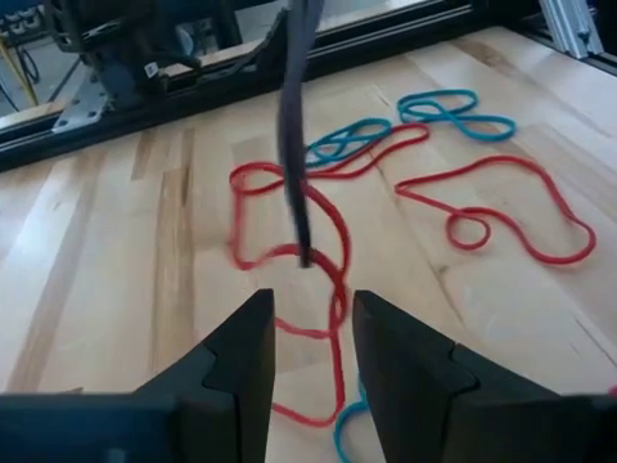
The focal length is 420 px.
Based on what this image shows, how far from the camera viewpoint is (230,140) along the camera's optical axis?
34.5cm

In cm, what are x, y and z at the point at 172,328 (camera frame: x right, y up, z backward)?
(-6.9, -4.9, -20.6)

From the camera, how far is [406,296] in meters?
0.20

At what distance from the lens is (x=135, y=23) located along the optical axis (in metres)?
0.36

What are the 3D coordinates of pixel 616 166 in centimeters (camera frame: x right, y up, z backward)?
(16.5, 3.5, -23.5)

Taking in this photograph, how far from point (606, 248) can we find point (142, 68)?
1.264 feet

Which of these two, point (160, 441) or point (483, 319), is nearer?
point (160, 441)

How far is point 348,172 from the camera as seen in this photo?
277mm

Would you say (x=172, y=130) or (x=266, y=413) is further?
(x=172, y=130)

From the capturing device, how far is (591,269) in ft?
0.62

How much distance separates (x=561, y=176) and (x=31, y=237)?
1.148 feet

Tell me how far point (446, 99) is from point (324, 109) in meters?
0.10

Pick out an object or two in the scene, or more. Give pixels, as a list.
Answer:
- red band (287, 245)

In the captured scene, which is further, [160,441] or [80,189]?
[80,189]

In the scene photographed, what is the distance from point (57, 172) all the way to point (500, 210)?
0.36 metres

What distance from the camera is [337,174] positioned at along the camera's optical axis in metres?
0.28

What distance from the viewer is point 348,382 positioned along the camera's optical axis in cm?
16.9

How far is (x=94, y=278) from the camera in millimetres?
245
